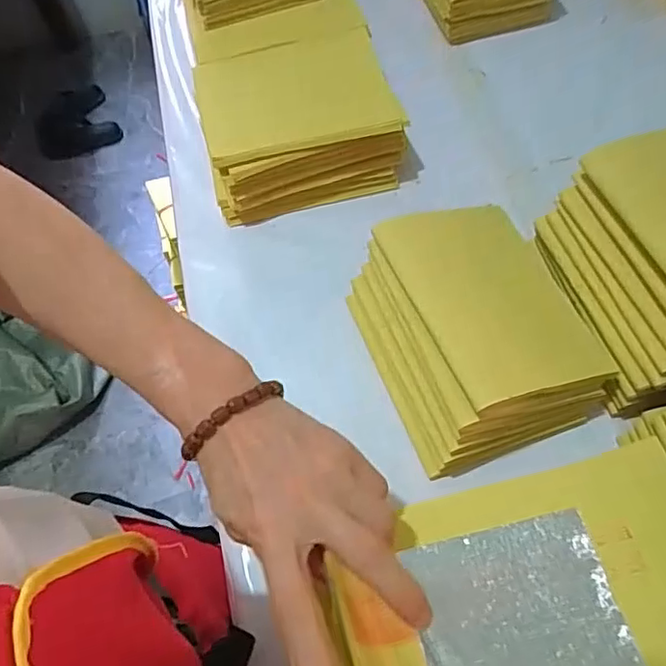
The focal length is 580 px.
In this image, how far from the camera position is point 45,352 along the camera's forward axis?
137.4 centimetres

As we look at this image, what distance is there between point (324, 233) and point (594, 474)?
1.000 feet

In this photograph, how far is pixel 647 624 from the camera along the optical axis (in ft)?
0.996

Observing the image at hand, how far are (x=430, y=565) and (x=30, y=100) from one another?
2.071m

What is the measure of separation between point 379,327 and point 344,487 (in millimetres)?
192

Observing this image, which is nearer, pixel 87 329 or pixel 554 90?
pixel 87 329

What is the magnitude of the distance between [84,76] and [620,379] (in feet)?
6.766

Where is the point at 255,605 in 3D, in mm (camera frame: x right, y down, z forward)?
(-51, 179, 382)

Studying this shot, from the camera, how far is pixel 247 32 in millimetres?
559

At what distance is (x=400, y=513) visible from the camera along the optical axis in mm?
336

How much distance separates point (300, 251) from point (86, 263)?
251 millimetres

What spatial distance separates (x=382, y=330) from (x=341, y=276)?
11.5cm

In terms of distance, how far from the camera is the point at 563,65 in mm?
665

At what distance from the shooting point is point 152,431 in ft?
4.578

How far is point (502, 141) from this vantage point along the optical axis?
0.718 metres

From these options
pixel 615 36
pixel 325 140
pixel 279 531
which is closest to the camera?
pixel 279 531

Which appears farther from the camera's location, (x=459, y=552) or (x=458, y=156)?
(x=458, y=156)

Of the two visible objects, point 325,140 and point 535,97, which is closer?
point 325,140

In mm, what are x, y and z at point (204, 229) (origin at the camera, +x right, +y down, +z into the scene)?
(-117, -94, 531)

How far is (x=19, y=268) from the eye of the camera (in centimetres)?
30.6

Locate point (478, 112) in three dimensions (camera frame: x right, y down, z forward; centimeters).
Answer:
(17.2, -26.2, 69.2)

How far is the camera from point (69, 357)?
137.6 centimetres

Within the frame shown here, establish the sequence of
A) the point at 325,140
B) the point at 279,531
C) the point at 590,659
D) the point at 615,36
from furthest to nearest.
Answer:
the point at 615,36
the point at 325,140
the point at 590,659
the point at 279,531
